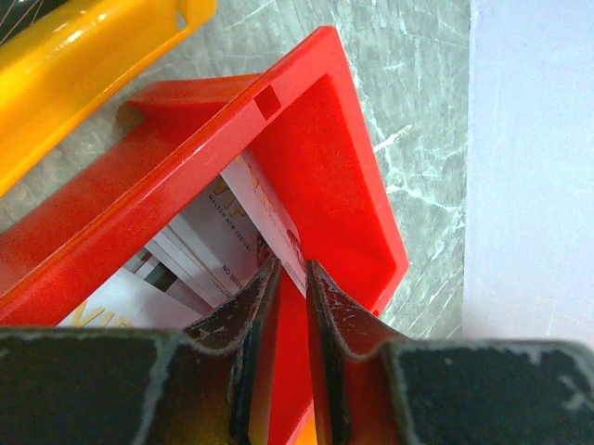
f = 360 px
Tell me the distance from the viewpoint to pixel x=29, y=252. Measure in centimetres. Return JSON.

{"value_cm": 10.8}

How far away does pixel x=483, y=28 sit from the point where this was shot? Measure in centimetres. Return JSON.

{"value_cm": 34.0}

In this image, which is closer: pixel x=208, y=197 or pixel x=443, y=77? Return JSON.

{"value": "pixel x=208, y=197"}

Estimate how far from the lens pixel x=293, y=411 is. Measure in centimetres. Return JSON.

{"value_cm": 15.0}

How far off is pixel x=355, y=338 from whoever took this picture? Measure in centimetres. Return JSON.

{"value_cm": 7.3}

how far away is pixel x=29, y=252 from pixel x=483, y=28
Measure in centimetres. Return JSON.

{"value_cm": 39.8}

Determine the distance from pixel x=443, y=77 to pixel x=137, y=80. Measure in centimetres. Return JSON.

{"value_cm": 27.8}

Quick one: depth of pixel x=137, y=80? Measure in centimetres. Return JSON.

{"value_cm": 14.6}

